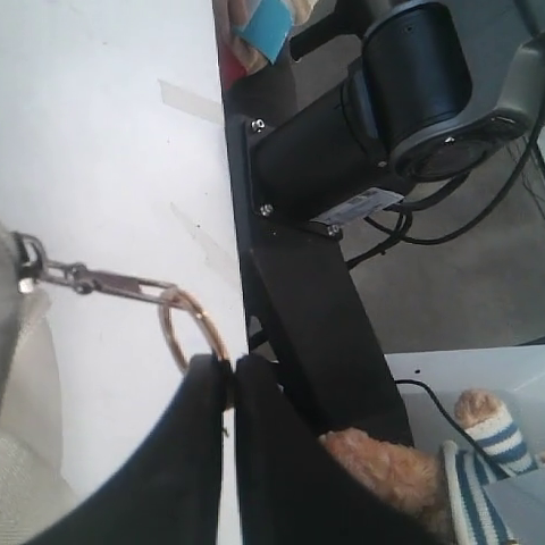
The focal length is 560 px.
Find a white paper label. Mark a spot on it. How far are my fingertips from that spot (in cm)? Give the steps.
Where the fingertips would meet: pixel (228, 396), depth ≈ 12.0 cm
White paper label: pixel (374, 199), depth ≈ 41.6 cm
Forward = object depth − fingertip depth = 41.6 − 12.0 = 29.6 cm
Right of the fingertips ≈ 11.2 cm
Down from the fingertips ≈ -6.8 cm
Distance = √(forward² + right² + down²) = √(29.6² + 11.2² + (-6.8)²) = 32.4 cm
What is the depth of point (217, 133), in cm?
43.6
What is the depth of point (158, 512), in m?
0.065
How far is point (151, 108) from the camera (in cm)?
40.0
